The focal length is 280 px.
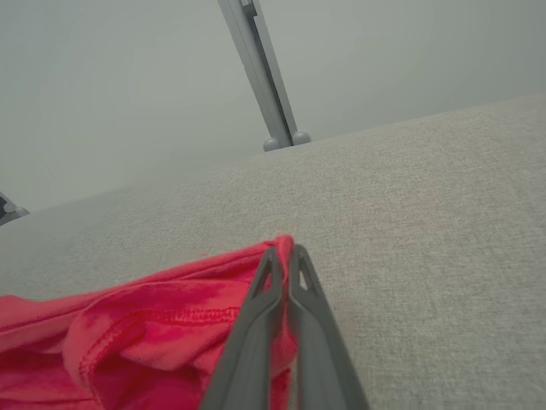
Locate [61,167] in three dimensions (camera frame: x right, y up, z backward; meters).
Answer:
(-0.629, 0.111, -0.847)

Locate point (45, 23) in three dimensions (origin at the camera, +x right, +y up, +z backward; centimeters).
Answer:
(-46.7, 37.3, -59.2)

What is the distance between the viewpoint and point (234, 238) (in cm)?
21.5

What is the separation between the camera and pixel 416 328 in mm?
123

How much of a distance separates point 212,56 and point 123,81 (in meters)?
0.222

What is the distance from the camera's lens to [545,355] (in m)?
0.099

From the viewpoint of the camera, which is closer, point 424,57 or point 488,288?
point 488,288

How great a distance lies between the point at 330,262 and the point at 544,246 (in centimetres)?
10.9

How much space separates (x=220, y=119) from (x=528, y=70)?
1.997ft

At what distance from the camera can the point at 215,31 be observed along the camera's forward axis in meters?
0.556

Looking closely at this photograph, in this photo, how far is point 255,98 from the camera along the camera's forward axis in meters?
0.627

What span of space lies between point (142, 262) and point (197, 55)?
1.643 feet

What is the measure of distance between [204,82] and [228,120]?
0.294 feet

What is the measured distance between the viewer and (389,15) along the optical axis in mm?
490

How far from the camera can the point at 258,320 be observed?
0.069 m

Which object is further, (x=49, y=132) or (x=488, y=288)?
(x=49, y=132)

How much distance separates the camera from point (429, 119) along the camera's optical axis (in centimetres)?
27.5

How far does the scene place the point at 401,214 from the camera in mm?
181

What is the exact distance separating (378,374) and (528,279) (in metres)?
0.085

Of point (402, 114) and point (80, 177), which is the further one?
point (80, 177)

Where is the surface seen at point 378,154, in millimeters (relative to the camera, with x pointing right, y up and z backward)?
(94, 44, -252)

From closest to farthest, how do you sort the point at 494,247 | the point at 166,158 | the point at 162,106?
the point at 494,247, the point at 162,106, the point at 166,158

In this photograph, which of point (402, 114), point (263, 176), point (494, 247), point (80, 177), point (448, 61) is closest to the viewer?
point (494, 247)
